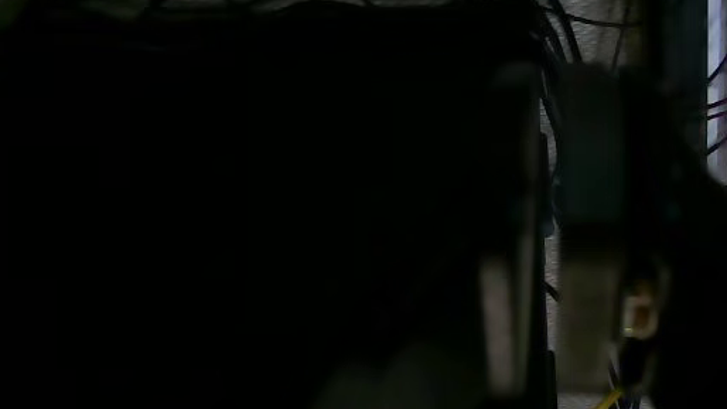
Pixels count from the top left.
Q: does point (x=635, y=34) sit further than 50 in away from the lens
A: no
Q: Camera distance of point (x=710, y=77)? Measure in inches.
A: 24.9 in
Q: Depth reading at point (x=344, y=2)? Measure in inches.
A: 27.5 in
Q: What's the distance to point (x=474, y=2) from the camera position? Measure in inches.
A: 26.3 in
